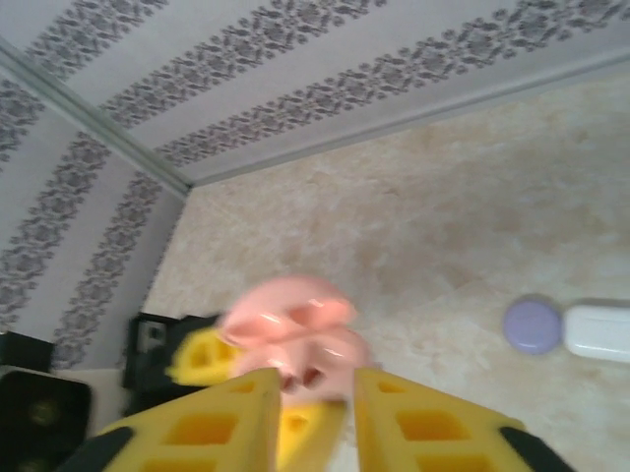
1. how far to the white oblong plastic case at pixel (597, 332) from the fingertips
approx 328mm
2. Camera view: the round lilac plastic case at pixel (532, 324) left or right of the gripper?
Easy: right.
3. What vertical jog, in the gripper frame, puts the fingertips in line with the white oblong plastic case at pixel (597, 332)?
The gripper should go 136mm down.
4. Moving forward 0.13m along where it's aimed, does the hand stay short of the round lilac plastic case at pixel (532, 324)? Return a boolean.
True
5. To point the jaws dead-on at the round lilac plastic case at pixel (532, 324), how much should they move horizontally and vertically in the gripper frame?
Shift 197mm right and 148mm down.
